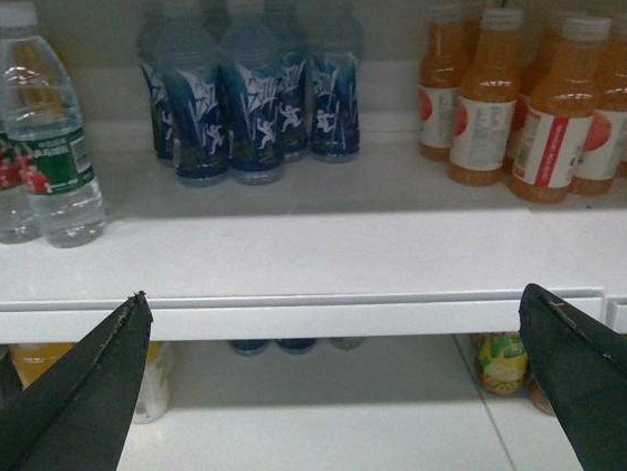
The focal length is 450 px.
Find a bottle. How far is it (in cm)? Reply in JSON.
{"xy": [34, 87], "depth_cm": 37.5}
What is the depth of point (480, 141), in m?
0.507
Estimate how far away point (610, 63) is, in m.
0.462
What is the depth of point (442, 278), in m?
0.388
